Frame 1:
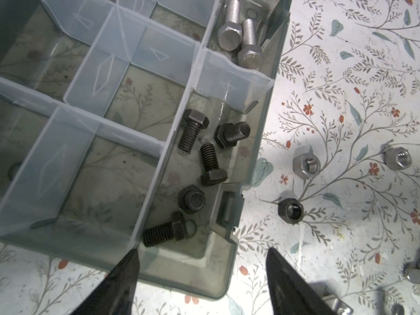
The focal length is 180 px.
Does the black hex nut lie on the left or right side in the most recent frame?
right

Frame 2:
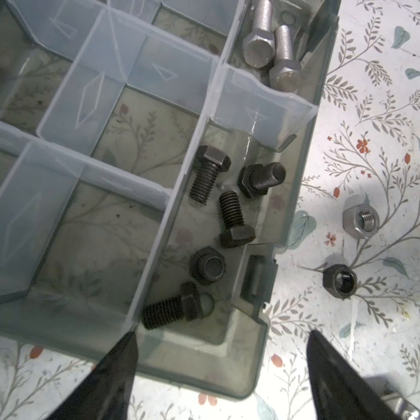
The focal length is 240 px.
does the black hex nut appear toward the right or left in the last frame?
right

